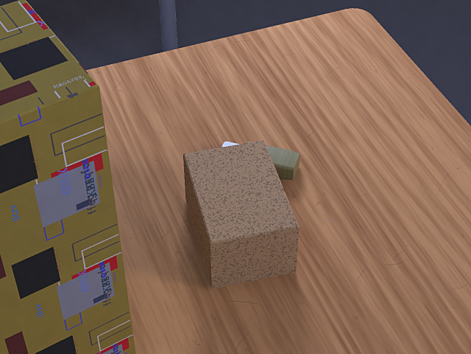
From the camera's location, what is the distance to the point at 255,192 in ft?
1.685

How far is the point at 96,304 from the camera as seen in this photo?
42.0 cm

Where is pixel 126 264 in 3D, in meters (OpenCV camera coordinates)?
(-0.065, 0.052, 0.528)

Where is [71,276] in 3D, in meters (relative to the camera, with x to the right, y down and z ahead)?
(-0.073, 0.044, 0.398)

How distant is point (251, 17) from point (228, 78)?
1220mm

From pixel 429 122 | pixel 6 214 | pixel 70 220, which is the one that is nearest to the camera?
pixel 6 214

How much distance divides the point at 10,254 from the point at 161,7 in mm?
1216

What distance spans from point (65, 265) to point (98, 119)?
0.253ft

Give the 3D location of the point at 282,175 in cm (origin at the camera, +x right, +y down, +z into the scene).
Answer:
(3.1, -0.1, 57.5)

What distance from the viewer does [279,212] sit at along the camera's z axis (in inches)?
19.76

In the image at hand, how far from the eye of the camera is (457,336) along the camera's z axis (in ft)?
1.611

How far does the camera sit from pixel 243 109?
629mm

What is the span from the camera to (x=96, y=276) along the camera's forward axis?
408mm

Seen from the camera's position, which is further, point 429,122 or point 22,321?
point 429,122

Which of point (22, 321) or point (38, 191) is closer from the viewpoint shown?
point (38, 191)

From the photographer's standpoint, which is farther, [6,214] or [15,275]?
[15,275]

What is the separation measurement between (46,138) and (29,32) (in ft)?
0.168

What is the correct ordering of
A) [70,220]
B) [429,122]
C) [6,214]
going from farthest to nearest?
[429,122]
[70,220]
[6,214]

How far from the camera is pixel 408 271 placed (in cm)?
52.4

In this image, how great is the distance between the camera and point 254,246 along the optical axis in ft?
1.630

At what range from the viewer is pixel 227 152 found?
1.764 ft

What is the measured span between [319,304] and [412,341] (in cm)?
5.6

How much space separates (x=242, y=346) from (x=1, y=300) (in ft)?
0.503
